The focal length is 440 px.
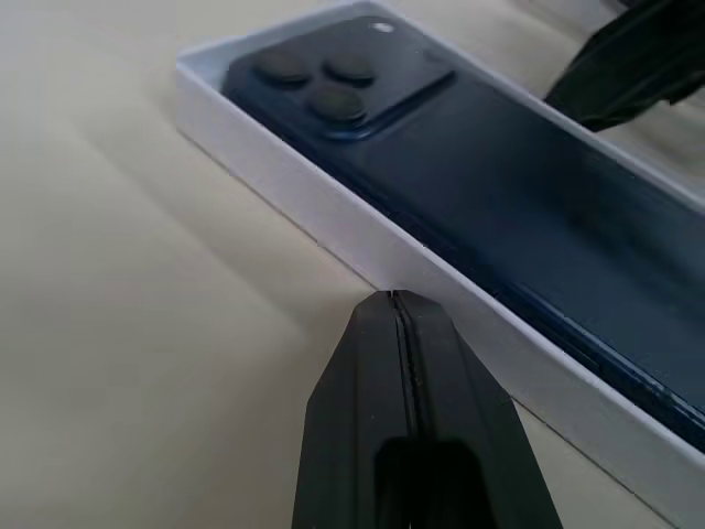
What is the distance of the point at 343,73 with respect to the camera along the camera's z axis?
0.390ft

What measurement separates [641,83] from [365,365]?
15.1 cm

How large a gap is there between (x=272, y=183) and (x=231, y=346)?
0.136 feet

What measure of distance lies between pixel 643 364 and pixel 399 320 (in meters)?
0.05

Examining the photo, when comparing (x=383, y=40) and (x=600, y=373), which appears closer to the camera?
(x=600, y=373)

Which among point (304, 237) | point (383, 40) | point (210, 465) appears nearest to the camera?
point (210, 465)

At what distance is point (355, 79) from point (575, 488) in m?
0.11

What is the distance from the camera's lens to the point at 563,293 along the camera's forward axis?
9.1 centimetres

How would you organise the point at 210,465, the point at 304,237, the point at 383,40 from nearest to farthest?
the point at 210,465
the point at 304,237
the point at 383,40

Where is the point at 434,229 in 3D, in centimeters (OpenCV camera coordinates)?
(1.8, -0.8, 9.4)

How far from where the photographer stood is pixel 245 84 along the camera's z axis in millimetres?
112

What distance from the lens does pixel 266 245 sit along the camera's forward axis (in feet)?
0.36

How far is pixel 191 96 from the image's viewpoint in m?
0.11

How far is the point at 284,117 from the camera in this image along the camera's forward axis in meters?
0.11

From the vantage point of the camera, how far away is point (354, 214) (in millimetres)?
96

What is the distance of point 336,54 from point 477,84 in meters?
0.05

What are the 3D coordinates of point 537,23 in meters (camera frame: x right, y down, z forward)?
(0.112, -0.149, 0.261)

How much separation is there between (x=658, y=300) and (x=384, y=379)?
2.85 inches

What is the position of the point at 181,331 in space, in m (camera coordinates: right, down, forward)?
(-0.038, 0.014, 0.096)

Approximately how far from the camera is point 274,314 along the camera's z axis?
103 millimetres

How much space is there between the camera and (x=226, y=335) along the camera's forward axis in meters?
0.10

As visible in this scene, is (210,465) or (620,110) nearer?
(210,465)

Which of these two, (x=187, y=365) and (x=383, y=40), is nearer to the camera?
(x=187, y=365)
